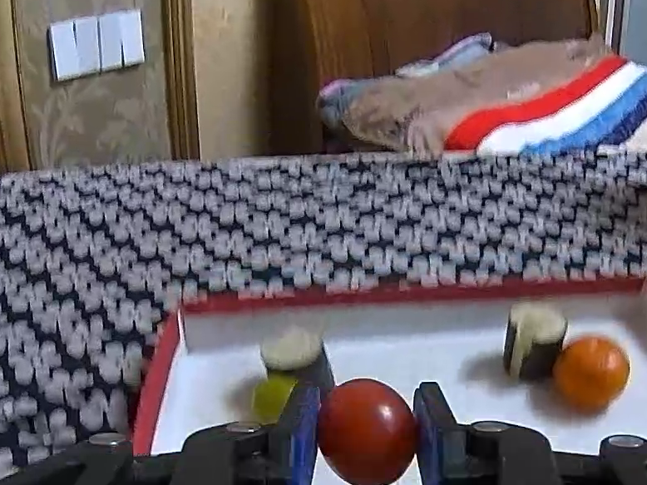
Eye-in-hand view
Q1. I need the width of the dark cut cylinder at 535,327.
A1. For the dark cut cylinder at 535,327, the width is 3.2 cm.

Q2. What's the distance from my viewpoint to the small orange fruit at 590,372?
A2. Looking through the camera, the small orange fruit at 590,372 is about 32.1 cm away.

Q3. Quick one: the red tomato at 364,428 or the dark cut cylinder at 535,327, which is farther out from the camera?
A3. Between the dark cut cylinder at 535,327 and the red tomato at 364,428, the object deeper in the scene is the dark cut cylinder.

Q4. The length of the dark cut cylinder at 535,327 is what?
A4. The length of the dark cut cylinder at 535,327 is about 4.6 cm.

